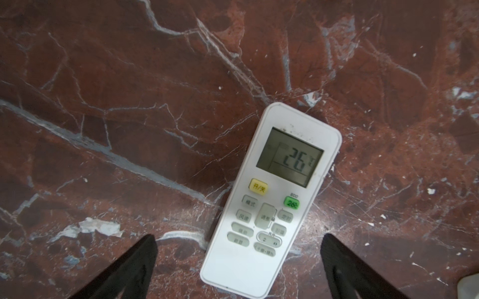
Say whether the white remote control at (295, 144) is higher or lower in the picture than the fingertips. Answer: higher
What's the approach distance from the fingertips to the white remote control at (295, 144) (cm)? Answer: 3.7
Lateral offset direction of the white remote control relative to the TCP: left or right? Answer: right
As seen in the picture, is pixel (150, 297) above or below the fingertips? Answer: below
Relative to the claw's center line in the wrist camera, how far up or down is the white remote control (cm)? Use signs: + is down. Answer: -4.1
